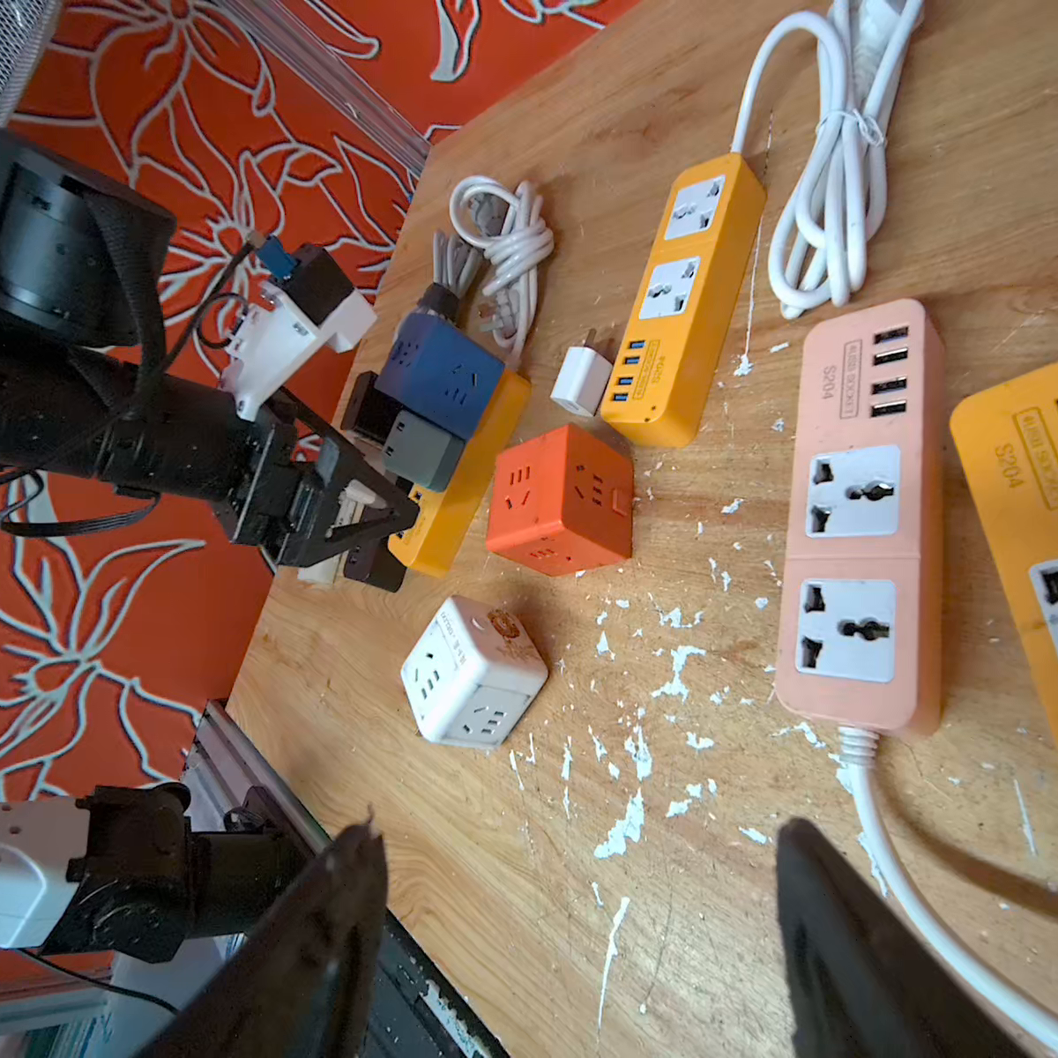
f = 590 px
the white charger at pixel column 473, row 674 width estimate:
7.1 cm
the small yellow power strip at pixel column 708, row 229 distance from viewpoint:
33.3 cm
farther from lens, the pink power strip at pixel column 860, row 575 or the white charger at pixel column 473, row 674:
The white charger
